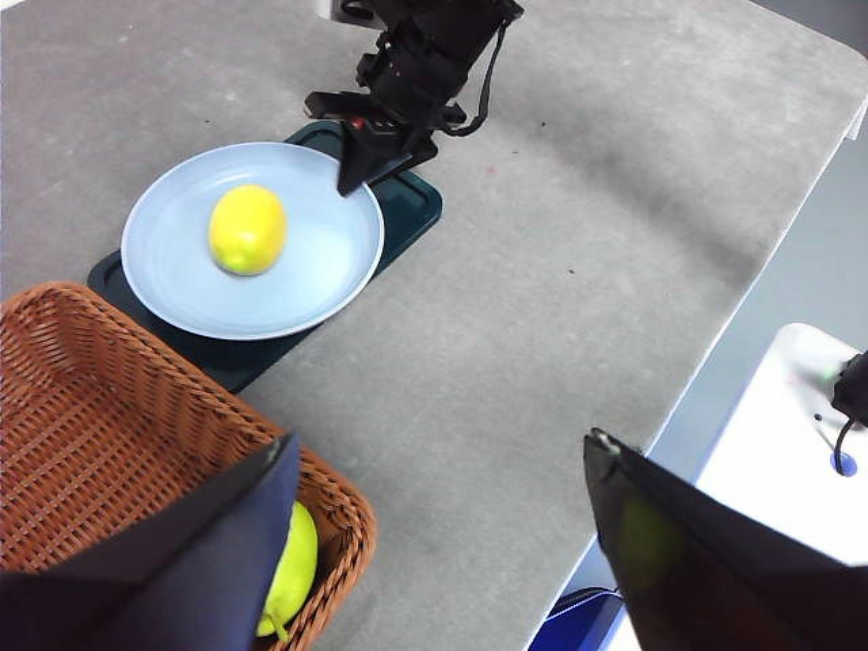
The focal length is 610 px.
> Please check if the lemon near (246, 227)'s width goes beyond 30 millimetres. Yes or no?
yes
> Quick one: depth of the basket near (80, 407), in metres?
0.432
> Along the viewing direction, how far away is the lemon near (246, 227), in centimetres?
47.1
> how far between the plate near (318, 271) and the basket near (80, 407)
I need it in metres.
0.196
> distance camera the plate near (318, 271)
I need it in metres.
0.510
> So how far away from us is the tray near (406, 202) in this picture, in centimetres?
55.9
